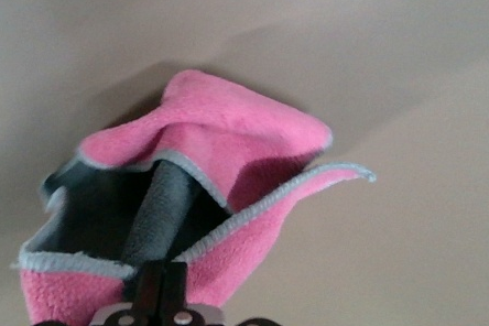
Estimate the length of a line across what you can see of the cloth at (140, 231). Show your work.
Physical size ≈ 15.3 cm
Edges: (32, 321), (291, 108)
Apparent size = √((291 − 32)² + (321 − 108)²) = 335 px
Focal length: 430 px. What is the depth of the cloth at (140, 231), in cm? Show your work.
Depth = focal length × physical size / apparent size = 430 × 15.3 / 335 = 19.6 cm
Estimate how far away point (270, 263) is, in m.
0.331
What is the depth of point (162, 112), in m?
0.216
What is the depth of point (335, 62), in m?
0.248
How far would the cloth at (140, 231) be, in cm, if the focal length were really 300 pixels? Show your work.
Depth = focal length × physical size / apparent size = 300 × 15.3 / 335 = 13.7 cm
